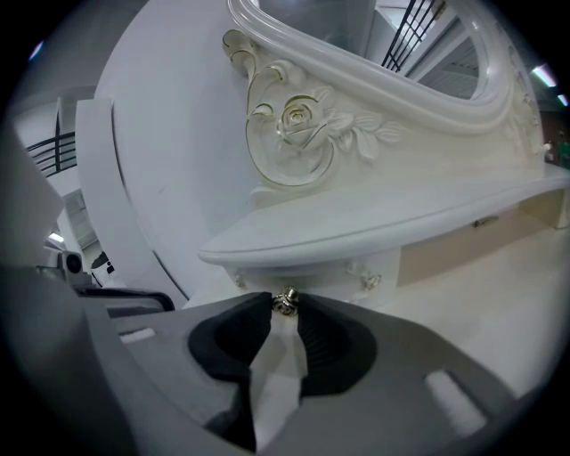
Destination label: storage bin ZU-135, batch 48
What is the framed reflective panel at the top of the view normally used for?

It is a mirror, normally used for looking at your own reflection.

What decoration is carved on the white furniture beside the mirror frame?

It has a raised rose with leaves and scrollwork, with touches of gold.

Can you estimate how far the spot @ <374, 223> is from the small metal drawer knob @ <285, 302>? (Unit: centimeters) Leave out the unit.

8.8

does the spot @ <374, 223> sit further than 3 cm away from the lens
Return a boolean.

true

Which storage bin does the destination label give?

ZU-135

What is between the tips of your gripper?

A small, ornate metal knob is between the gripper tips.

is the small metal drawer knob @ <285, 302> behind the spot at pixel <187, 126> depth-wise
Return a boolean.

false

